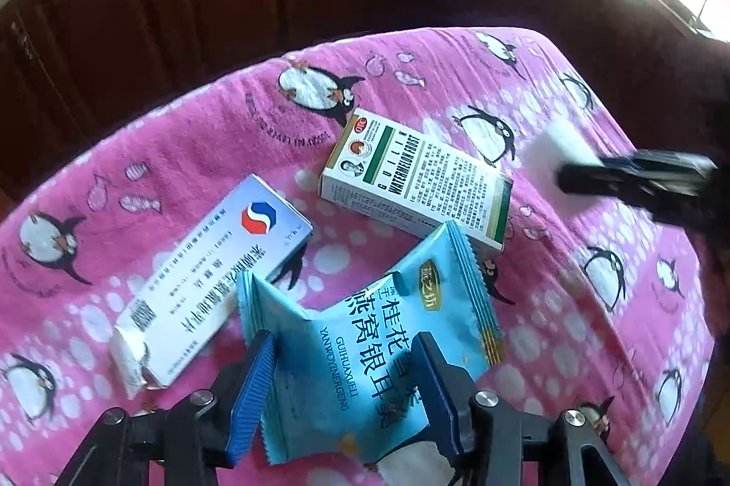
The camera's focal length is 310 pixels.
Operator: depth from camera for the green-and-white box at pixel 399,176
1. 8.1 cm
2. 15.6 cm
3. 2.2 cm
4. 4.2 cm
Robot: 2
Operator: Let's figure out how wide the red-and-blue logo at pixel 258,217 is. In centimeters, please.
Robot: 1.8 cm
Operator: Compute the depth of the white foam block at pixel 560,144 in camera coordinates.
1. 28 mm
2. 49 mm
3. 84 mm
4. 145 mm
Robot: 4
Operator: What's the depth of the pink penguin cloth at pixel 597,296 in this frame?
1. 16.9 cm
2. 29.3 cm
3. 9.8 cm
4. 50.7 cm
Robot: 1
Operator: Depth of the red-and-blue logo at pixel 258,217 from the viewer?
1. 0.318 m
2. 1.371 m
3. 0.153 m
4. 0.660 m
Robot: 3
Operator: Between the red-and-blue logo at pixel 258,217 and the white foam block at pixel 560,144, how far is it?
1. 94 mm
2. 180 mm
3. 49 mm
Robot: 2
